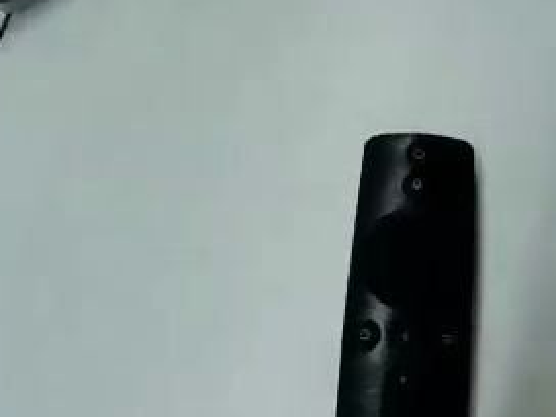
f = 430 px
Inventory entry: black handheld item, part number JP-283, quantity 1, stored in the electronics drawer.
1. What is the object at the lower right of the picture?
A remote control
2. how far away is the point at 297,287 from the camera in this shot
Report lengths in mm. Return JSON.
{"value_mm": 152}
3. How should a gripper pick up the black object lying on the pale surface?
Hold it gently by its two side edges so that nothing on its face gets pressed.
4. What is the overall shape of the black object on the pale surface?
It is long and narrow with rounded corners at its top end.
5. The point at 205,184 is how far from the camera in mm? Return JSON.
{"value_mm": 182}
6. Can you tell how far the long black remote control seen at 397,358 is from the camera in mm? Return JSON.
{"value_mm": 106}
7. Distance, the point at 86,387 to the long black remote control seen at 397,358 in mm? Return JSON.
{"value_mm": 143}
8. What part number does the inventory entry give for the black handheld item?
The part number is JP-283.
